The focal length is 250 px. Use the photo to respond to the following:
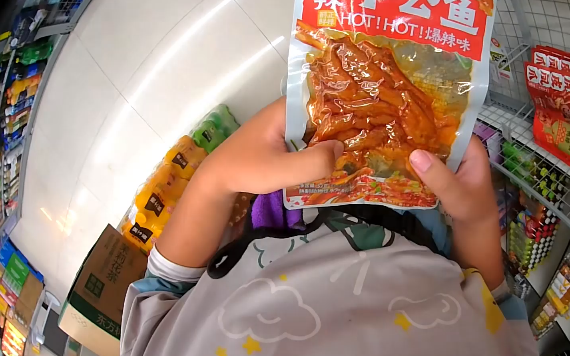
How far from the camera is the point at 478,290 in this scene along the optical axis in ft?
0.623

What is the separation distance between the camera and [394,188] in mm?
194

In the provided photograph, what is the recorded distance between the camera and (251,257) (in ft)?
0.856

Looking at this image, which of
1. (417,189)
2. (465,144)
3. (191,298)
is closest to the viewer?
(465,144)

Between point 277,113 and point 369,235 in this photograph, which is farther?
point 369,235

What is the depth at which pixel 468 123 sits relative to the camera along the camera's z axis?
0.147 metres

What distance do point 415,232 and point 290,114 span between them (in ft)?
0.663

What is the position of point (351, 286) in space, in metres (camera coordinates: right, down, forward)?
(0.060, 0.102, 0.209)

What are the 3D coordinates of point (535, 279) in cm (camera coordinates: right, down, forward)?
(168.2, 68.5, 89.2)

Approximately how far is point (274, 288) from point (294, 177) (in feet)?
0.328

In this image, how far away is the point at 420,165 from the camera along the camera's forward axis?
164 mm

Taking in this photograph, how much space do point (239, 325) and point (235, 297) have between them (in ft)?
0.081

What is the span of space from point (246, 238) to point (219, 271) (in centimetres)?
3.5

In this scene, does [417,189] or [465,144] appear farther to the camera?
[417,189]

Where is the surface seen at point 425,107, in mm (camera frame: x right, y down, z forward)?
(98, -54, 151)

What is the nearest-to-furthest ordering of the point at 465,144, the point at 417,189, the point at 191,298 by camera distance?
the point at 465,144 < the point at 417,189 < the point at 191,298

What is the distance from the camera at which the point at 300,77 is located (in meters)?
0.167

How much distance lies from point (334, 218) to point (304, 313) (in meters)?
0.112

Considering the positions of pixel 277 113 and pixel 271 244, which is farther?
pixel 271 244

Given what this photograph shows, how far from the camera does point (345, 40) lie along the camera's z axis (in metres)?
0.149

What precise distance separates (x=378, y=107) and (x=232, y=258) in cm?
15.1

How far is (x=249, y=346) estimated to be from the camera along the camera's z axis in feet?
0.519

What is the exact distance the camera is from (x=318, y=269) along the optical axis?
0.215 metres
